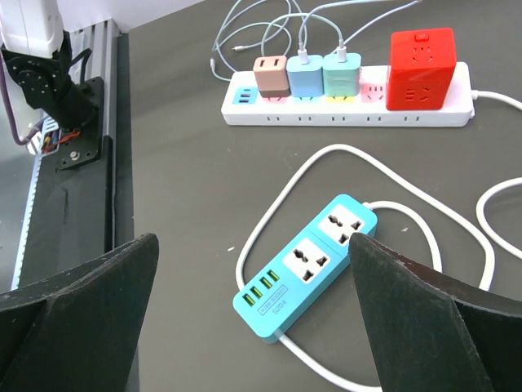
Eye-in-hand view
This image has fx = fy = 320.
Hey, how wide's the red adapter in mm?
approx. 60 millimeters
Checking: how far is the power strip at pixel [285, 287] from my camera right now in mm?
approx. 291 millimeters
